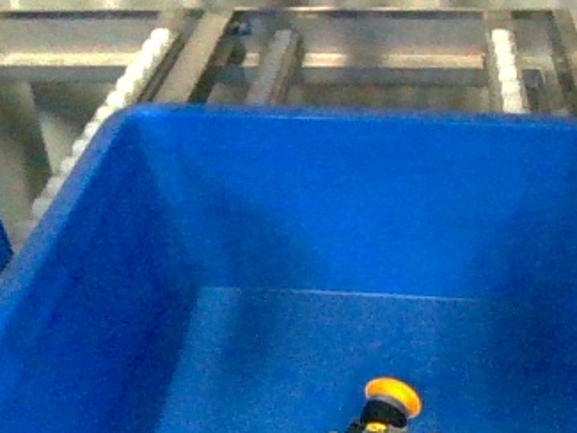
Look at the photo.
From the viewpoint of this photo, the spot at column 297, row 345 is 55.1cm away.
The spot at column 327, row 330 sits 56.2cm from the camera.
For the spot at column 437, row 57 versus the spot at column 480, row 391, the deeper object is the spot at column 437, row 57.
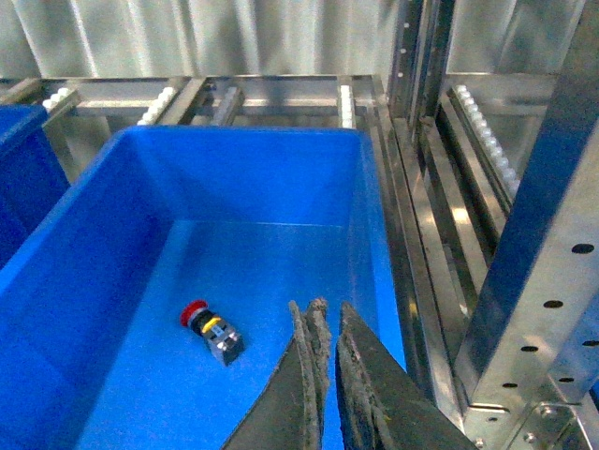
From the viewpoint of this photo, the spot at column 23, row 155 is 52.7cm away.
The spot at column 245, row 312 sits 49.3cm from the camera.
